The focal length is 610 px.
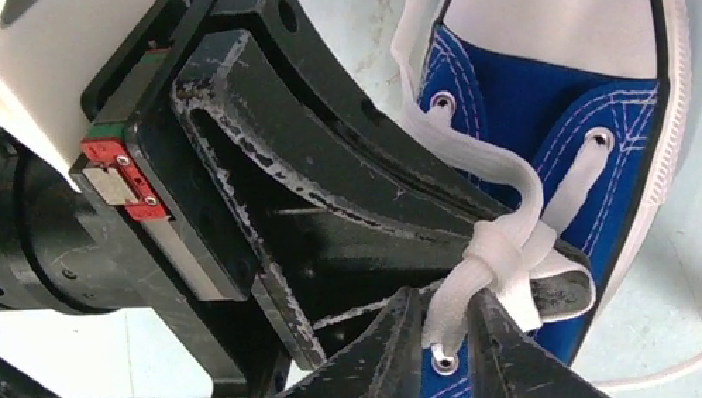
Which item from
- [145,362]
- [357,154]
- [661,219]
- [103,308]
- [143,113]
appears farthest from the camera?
[145,362]

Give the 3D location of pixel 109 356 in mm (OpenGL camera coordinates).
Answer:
(-127, -84, -343)

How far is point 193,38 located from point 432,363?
11.9 cm

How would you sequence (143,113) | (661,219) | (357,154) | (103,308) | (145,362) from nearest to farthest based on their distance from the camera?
(143,113)
(357,154)
(103,308)
(661,219)
(145,362)

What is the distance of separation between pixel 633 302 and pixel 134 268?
17.0 centimetres

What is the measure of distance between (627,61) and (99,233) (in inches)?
5.74

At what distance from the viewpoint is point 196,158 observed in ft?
0.417

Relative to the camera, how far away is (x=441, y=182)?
15.9 cm

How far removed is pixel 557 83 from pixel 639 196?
0.150ft

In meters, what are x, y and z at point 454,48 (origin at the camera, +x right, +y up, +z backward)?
(0.033, 0.047, -0.188)

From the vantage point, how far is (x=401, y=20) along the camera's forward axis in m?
0.238

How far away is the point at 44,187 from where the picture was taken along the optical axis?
155 millimetres

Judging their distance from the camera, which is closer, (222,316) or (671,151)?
(222,316)

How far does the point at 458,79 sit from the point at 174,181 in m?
0.100

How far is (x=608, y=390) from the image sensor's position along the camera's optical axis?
220 millimetres

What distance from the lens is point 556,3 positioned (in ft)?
0.571

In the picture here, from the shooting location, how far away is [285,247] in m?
0.149

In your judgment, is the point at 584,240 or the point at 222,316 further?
the point at 584,240

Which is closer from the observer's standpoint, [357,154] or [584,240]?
[357,154]

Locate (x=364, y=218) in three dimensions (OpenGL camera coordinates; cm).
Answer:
(0.3, -0.4, -13.9)

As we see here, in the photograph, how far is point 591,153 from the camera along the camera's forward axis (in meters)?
0.175

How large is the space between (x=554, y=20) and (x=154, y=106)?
0.117 meters

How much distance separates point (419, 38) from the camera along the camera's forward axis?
9.32 inches
